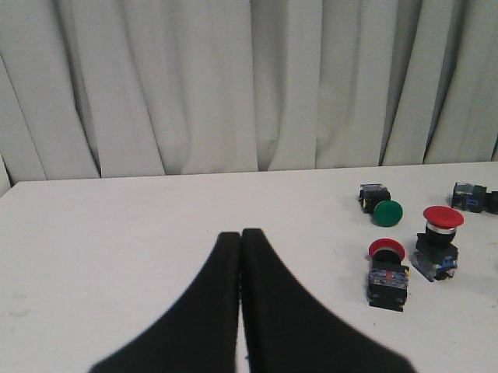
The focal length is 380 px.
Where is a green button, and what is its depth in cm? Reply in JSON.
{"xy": [387, 213], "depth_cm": 52.9}
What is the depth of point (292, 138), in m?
0.654
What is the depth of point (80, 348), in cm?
37.2
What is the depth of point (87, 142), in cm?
67.0
